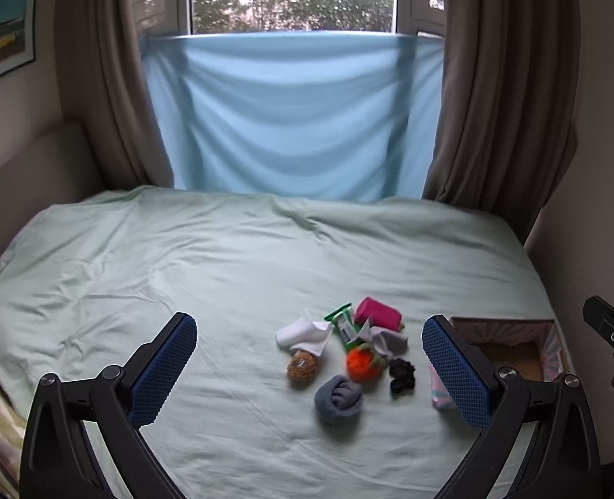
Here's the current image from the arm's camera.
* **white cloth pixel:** column 303, row 333
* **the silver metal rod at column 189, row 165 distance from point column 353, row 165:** silver metal rod not visible
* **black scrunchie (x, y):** column 401, row 376
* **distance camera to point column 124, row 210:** 896 mm
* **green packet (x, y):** column 341, row 325
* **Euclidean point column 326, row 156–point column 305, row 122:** 170 mm
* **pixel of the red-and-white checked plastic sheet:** not found
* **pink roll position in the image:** column 377, row 313
